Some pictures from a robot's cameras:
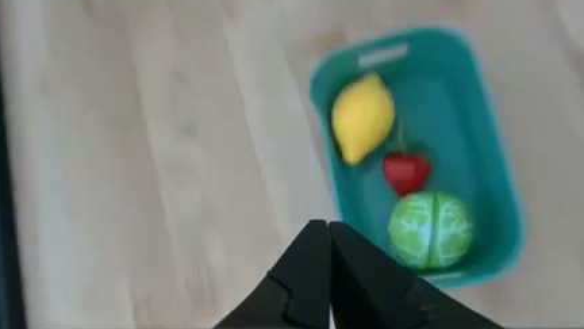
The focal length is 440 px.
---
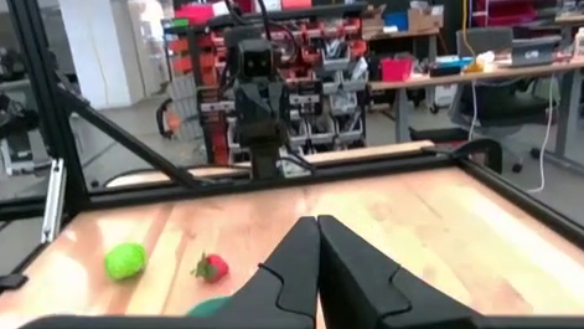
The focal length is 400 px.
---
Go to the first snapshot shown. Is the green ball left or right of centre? right
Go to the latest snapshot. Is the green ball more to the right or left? left
